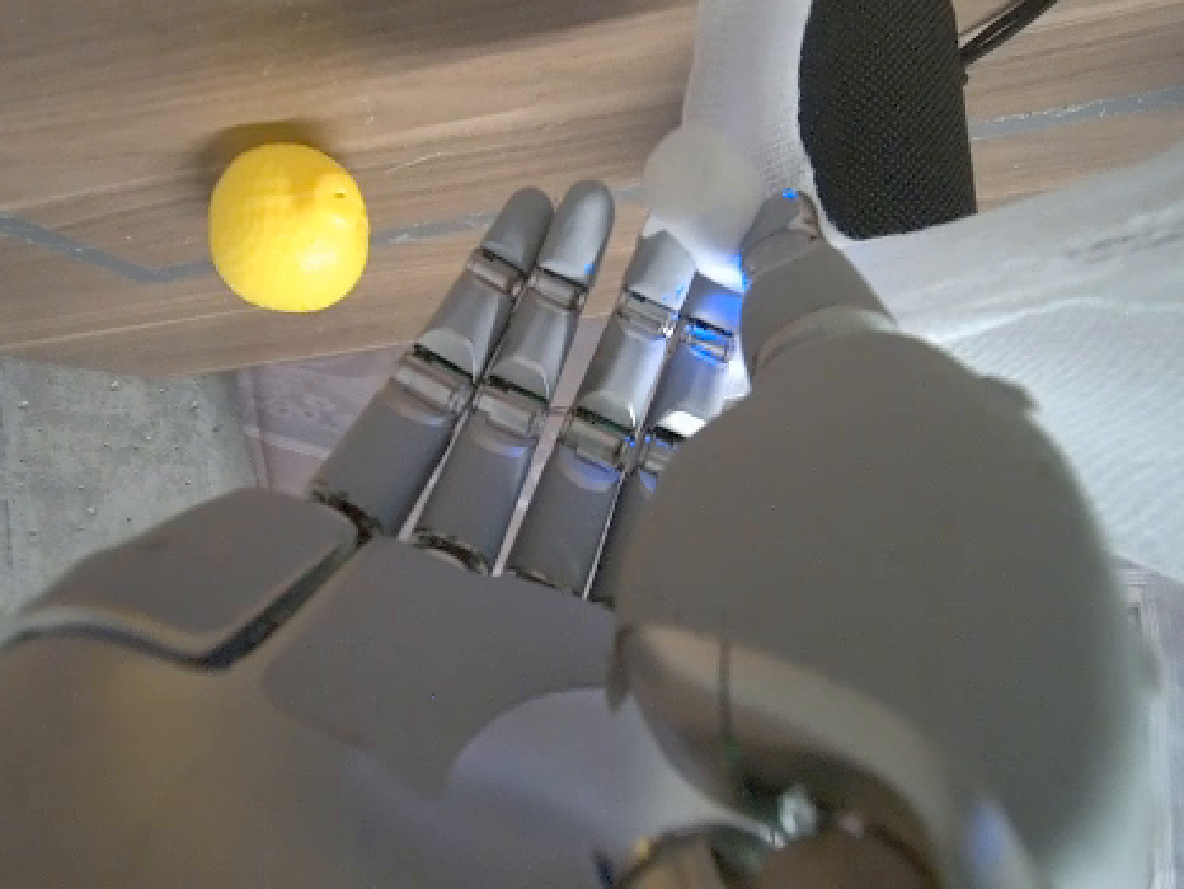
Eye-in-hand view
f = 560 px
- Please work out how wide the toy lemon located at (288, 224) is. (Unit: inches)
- 2.4 in.
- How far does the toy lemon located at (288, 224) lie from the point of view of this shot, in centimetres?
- 20.7 cm.
